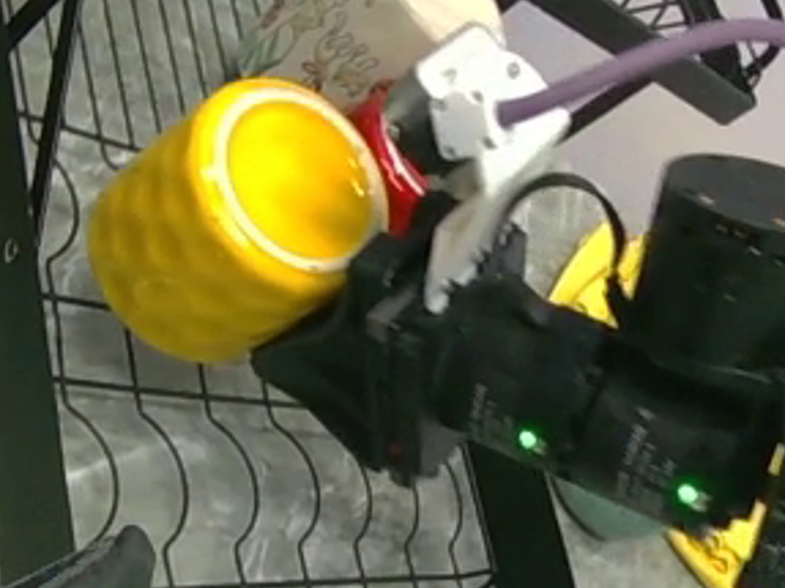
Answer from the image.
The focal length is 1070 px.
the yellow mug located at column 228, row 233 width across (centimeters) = 7.7
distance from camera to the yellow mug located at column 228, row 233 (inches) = 14.2
